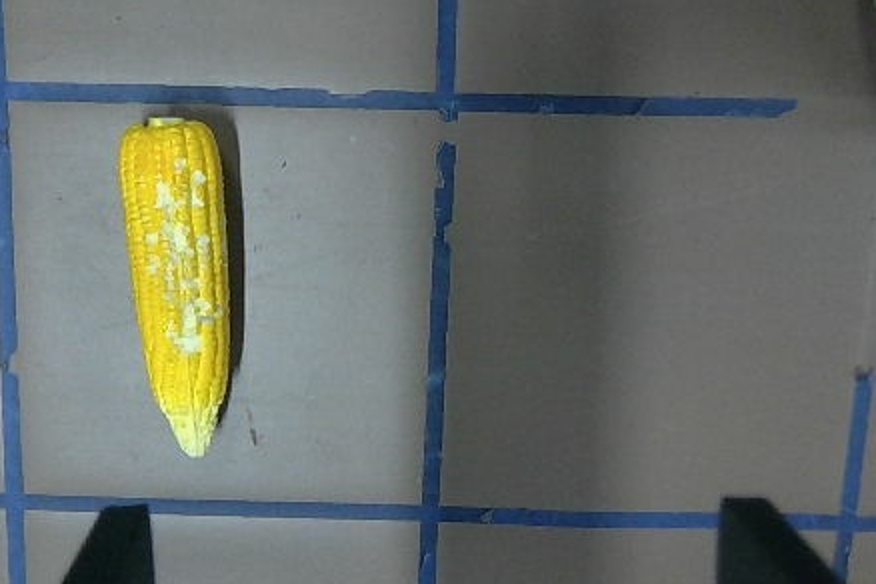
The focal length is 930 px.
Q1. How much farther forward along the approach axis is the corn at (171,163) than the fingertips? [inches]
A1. 11.7 in forward.

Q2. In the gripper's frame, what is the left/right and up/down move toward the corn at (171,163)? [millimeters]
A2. Move 105 mm to the left and 38 mm up.

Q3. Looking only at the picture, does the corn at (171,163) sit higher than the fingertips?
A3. Yes.

